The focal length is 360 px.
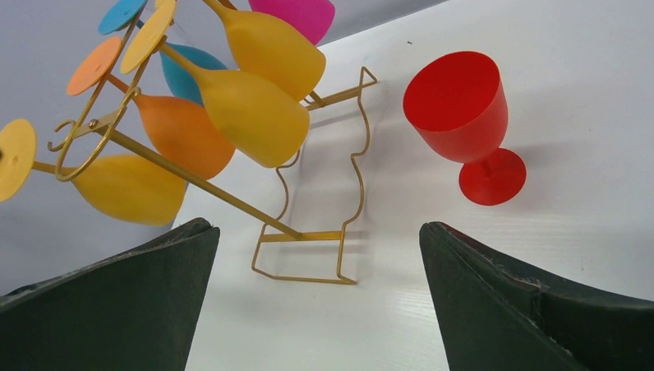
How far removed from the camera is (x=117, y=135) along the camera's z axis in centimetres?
29.4

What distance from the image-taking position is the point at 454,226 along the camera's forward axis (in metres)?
0.422

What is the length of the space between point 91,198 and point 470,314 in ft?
1.300

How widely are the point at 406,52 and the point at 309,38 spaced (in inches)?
9.18

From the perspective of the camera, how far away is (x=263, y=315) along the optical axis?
21.07 inches

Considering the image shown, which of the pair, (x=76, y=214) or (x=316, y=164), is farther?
(x=76, y=214)

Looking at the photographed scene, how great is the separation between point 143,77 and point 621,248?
905mm

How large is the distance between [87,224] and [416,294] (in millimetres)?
673

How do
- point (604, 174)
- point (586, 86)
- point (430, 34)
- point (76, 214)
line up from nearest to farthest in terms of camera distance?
1. point (604, 174)
2. point (586, 86)
3. point (430, 34)
4. point (76, 214)

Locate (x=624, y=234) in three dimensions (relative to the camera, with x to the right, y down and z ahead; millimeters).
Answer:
(274, 45, 325)

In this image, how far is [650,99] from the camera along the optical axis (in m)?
0.358

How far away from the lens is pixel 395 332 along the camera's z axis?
0.409m

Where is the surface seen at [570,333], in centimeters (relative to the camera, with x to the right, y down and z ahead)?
(4.2, 2.5, 6.1)

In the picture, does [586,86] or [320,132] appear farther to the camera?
[320,132]

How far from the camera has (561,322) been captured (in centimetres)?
6.3

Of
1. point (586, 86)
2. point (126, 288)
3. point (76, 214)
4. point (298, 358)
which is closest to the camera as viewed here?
point (126, 288)

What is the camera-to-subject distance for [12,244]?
0.624 m

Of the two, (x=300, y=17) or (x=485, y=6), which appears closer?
(x=300, y=17)

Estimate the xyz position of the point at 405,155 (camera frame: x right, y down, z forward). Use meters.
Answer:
(0.112, -0.043, 0.507)

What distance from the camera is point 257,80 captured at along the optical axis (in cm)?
34.3

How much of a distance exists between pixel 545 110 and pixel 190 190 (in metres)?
0.713

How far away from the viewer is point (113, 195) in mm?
376

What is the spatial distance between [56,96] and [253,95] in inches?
22.92
